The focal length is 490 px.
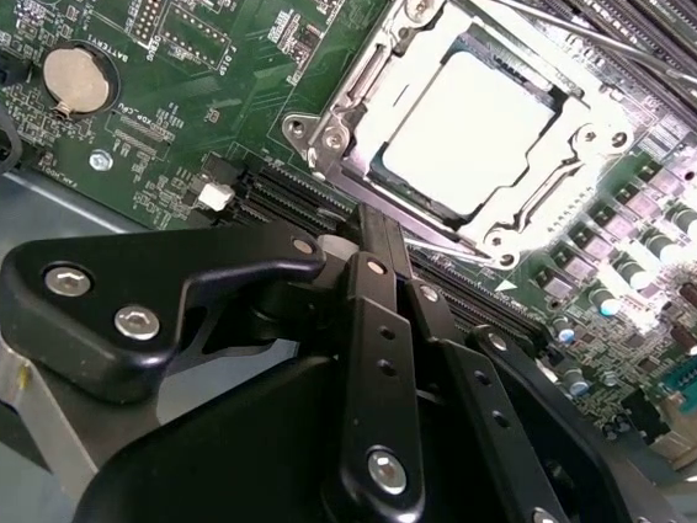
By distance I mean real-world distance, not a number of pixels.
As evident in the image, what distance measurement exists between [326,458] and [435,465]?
21 millimetres

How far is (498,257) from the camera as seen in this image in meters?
0.187

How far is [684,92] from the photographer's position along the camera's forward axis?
0.157 meters

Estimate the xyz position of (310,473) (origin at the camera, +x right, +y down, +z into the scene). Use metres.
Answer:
(-0.005, 0.029, 0.066)

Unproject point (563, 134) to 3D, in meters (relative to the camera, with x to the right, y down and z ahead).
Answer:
(0.070, -0.041, 0.161)

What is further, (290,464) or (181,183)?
(181,183)

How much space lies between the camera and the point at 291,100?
0.159 m

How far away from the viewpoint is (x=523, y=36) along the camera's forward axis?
0.149 metres

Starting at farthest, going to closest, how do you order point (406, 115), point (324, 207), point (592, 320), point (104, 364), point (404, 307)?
1. point (592, 320)
2. point (324, 207)
3. point (406, 115)
4. point (404, 307)
5. point (104, 364)

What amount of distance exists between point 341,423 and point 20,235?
13.7 cm

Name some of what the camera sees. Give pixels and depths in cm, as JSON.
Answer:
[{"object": "black metal-framed socket", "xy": [326, 133], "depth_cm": 15.9}, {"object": "green motherboard", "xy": [127, 48], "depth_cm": 15.1}]

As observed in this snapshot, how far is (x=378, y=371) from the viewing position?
81mm

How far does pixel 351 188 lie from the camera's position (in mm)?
172

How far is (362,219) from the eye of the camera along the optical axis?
0.146 meters

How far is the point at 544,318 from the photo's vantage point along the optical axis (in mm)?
205

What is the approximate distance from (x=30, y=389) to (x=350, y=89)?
4.73 inches

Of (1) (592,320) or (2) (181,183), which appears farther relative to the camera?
(1) (592,320)

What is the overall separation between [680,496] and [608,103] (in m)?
0.150
